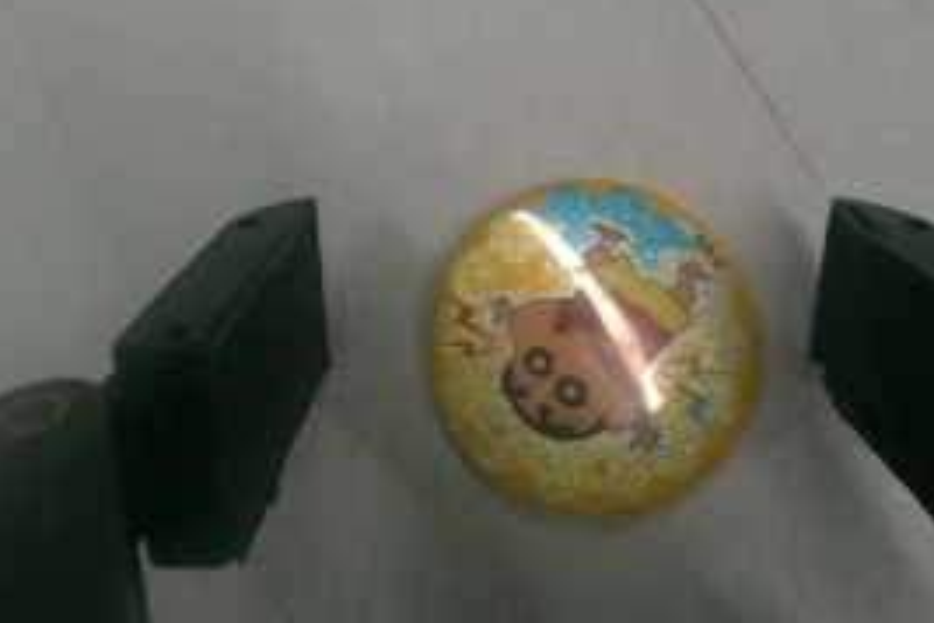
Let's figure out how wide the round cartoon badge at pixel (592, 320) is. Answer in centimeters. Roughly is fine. About 4 cm
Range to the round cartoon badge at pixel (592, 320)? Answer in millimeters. About 100 mm
